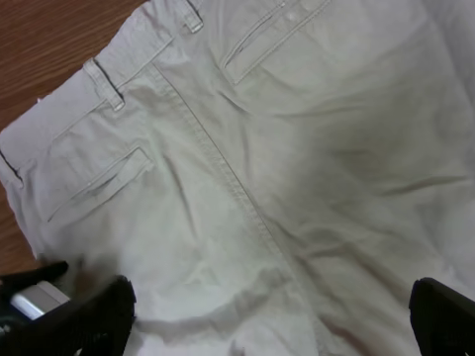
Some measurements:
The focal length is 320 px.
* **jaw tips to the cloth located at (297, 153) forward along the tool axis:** 191 mm
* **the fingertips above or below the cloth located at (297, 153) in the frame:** below
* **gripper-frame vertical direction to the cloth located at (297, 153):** down
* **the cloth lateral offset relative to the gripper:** 21 mm right
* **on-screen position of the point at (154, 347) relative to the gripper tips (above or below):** below
